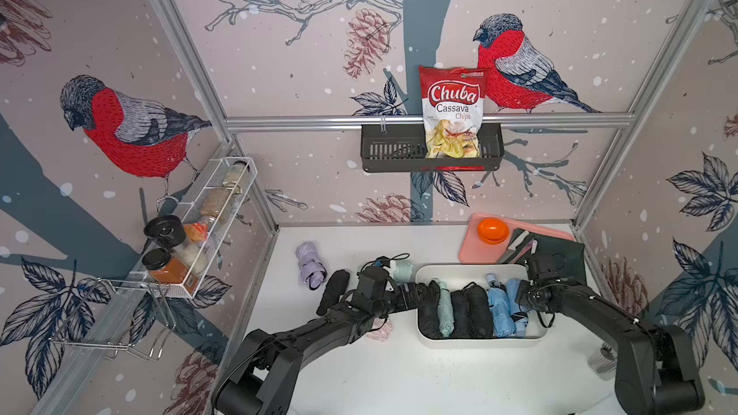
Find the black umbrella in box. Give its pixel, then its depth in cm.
(427, 310), 92.6 cm
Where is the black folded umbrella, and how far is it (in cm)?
(464, 316), 92.4 cm
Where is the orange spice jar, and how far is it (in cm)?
(162, 268), 60.4 cm
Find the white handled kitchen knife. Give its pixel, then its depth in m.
(506, 256), 1.116 m
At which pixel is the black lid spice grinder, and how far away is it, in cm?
(168, 231), 62.8 cm
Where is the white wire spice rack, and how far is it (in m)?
(180, 251), 0.657 m
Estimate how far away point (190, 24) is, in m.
0.772
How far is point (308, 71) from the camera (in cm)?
86.8
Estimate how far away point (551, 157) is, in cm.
109.5
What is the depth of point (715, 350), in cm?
72.6
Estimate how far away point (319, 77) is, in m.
0.880
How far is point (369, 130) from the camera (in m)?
0.940
